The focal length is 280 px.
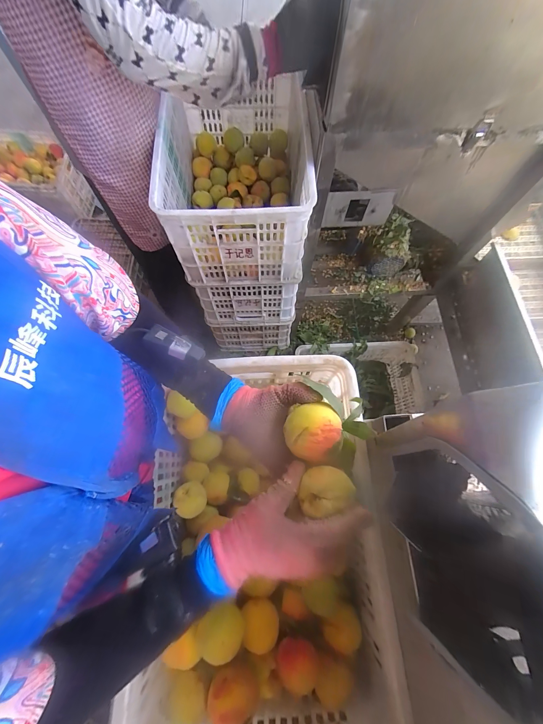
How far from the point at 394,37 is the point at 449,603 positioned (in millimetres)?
819

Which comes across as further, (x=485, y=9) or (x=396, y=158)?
(x=396, y=158)

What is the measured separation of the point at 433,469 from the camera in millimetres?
401

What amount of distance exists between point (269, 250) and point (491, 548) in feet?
2.231

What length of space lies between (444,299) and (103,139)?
132.8 centimetres

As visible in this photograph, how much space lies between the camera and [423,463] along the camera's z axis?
16.18 inches

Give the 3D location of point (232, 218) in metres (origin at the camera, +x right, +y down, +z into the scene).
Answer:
(-0.081, -0.299, 0.591)

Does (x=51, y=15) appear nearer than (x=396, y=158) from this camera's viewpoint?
Yes

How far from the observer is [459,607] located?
0.348 metres

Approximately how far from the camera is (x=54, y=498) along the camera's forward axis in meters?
0.187

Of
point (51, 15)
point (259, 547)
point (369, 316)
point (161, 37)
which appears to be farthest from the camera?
point (369, 316)

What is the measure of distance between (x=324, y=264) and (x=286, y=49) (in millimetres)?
686

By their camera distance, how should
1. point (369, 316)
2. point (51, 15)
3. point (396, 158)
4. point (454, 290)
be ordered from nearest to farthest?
1. point (51, 15)
2. point (396, 158)
3. point (454, 290)
4. point (369, 316)

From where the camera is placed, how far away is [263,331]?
117.3cm

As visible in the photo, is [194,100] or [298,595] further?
[194,100]

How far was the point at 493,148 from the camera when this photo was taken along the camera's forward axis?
65.3 cm

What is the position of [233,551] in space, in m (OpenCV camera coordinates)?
(-0.038, 0.193, 0.287)

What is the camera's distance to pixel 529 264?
115.4cm

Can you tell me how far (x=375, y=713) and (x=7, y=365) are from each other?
1.916 feet

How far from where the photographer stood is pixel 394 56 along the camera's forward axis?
47.5cm

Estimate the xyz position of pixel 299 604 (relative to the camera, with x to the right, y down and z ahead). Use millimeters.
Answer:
(47, 401, 467)

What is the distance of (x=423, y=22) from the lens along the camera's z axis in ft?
1.413

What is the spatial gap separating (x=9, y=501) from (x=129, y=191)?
30.87 inches
